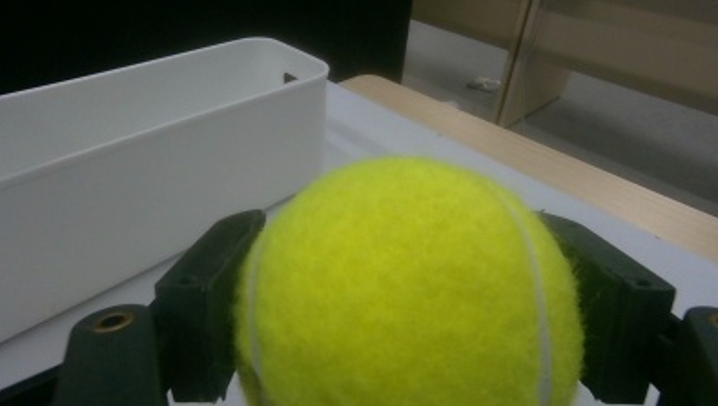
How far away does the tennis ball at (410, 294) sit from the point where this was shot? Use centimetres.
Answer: The depth is 5.1 cm.
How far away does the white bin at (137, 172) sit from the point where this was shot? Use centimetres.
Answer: The depth is 21.2 cm.
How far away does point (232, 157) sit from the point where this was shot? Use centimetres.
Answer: The depth is 25.1 cm.
